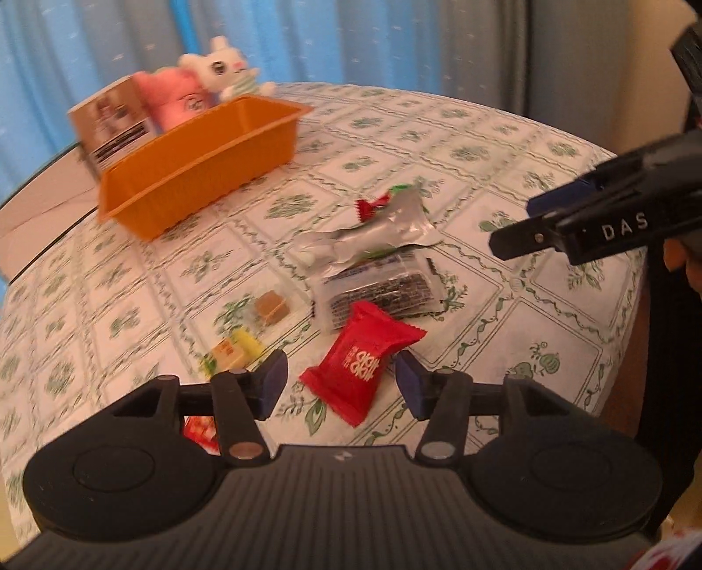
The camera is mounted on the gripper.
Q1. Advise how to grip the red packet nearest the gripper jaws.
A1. Gently, without crushing its contents

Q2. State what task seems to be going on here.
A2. A gripper seems to be about to pick up small wrapped items from a table, perhaps to put them in the bin.

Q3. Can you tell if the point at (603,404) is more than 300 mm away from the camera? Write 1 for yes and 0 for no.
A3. 0

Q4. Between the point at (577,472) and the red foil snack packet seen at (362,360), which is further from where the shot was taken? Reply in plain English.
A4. Of the red foil snack packet seen at (362,360) and the point at (577,472), the camera is farther from the red foil snack packet seen at (362,360).

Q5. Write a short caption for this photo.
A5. Gripper over a table of wrapped snacks

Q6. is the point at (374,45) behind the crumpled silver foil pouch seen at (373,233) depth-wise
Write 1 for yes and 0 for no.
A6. 1

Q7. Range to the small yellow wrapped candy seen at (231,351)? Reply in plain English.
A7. Looking through the camera, the small yellow wrapped candy seen at (231,351) is about 210 mm away.

